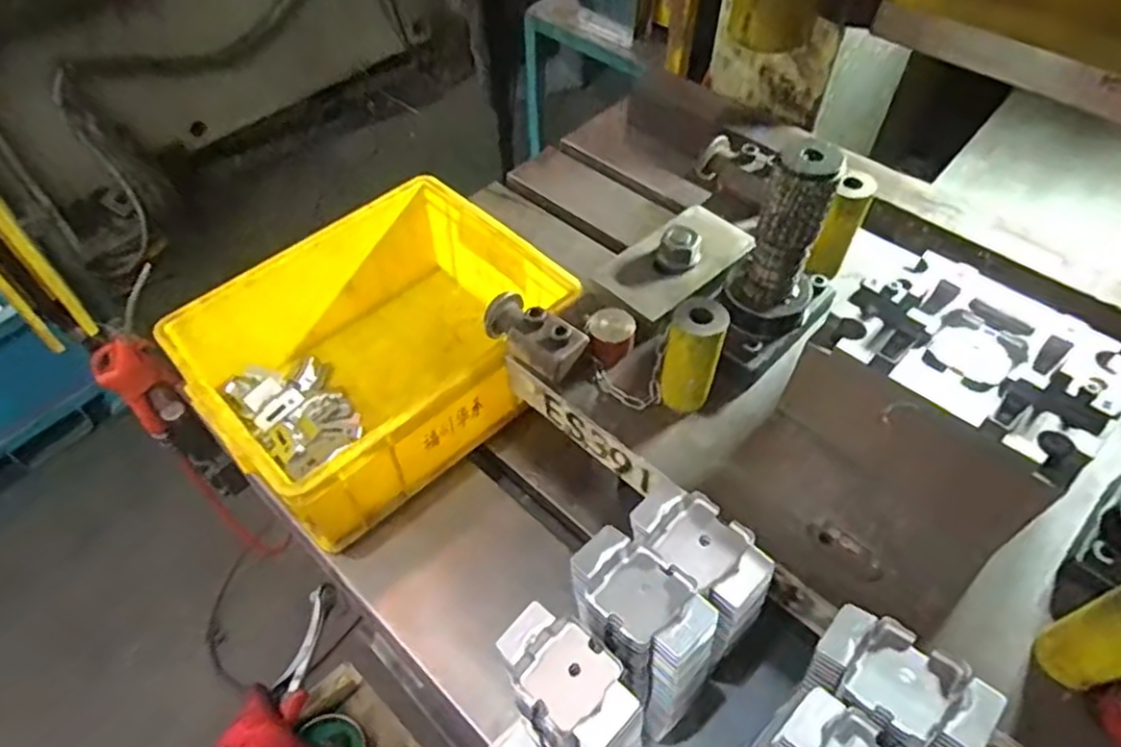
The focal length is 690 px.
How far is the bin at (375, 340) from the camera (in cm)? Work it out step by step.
Endpoints: (227, 455), (514, 231)
Actual span ~ 37.5 cm
Span in the image = sqrt((514 - 227)**2 + (455 - 231)**2) = 364 px
Depth = focal length * actual span / span in the image = 690 * 37.5 / 364 = 71.1 cm
